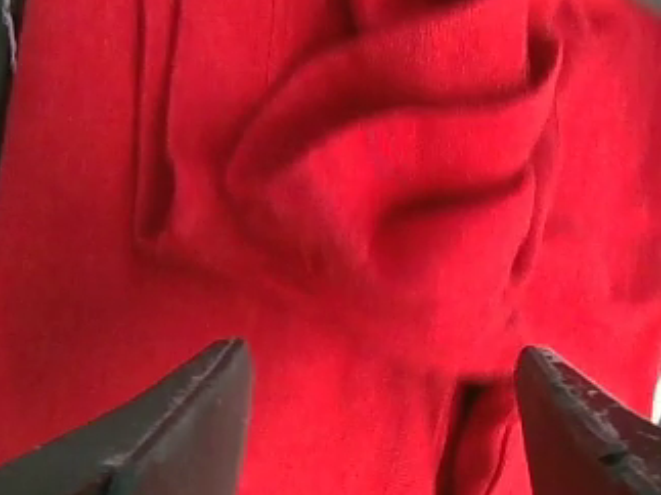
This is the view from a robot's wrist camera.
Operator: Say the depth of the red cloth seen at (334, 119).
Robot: Approximately 0.167 metres.
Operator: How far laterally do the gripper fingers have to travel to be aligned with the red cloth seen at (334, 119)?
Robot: Best guess: 0.011 metres left.
